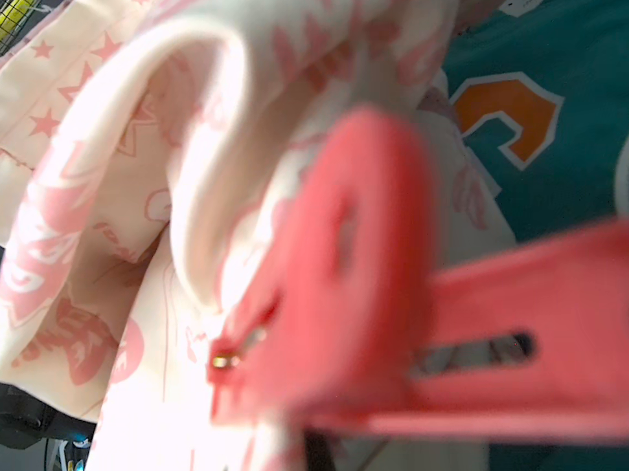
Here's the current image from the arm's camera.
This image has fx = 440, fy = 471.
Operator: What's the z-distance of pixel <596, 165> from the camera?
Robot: 158 millimetres
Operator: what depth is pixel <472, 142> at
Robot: 206 millimetres
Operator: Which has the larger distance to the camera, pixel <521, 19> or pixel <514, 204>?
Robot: pixel <521, 19>
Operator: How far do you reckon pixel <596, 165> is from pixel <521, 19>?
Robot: 99 millimetres
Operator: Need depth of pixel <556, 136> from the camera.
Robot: 175 millimetres
